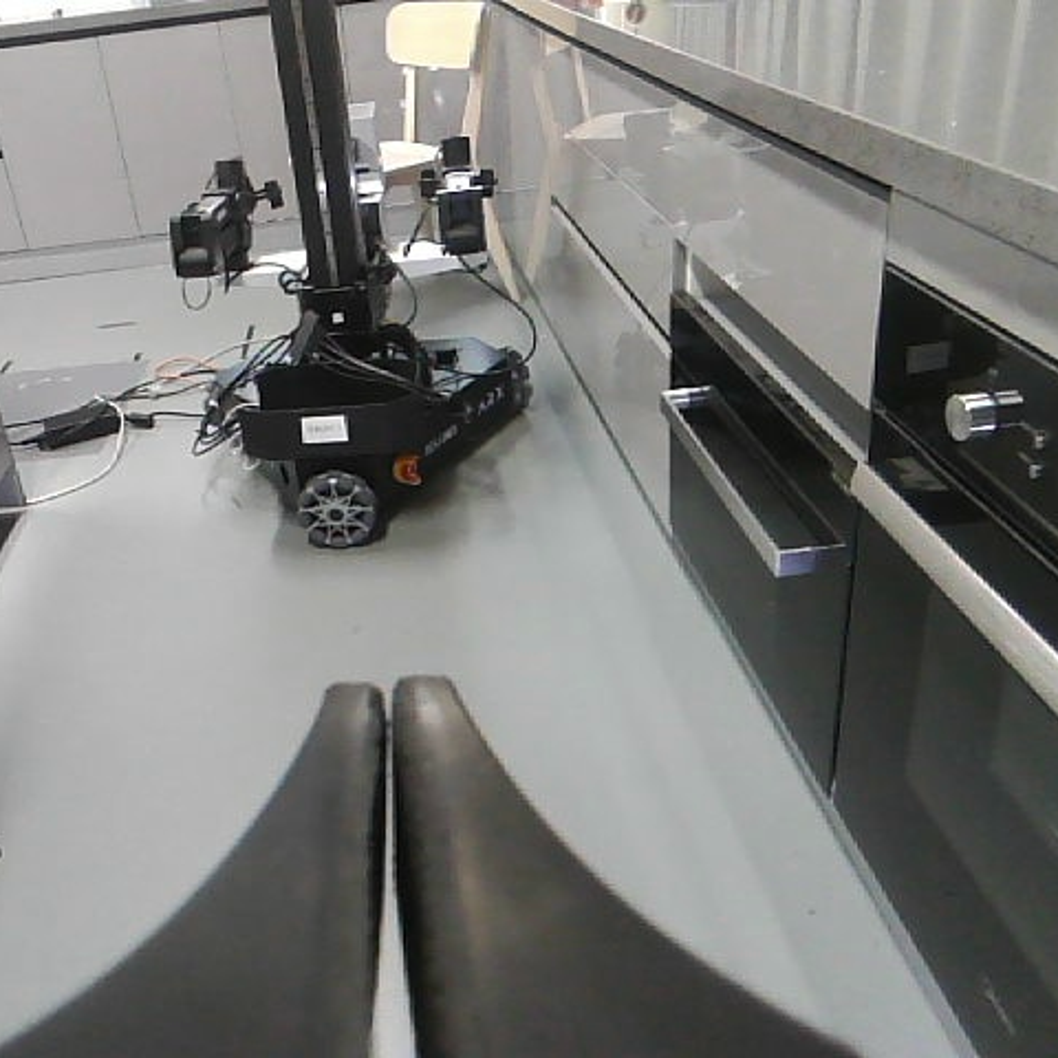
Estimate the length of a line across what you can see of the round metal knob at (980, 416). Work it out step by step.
Physical span ≈ 4.9 cm
Opposite edges: (946, 418), (1018, 414)
Apparent span = sqrt((1018 - 946)^2 + (418 - 414)^2) = 72 px
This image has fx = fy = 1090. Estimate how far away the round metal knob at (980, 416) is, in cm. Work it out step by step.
Distance = focal length * physical span / apparent span = 1090 * 4.9 / 72 = 74.2 cm
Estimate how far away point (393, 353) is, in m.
2.197
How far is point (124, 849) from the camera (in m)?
1.413
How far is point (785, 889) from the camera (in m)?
1.217
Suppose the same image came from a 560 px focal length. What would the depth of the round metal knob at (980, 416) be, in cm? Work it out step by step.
Distance = focal length * physical span / apparent span = 560 * 4.9 / 72 = 38.1 cm
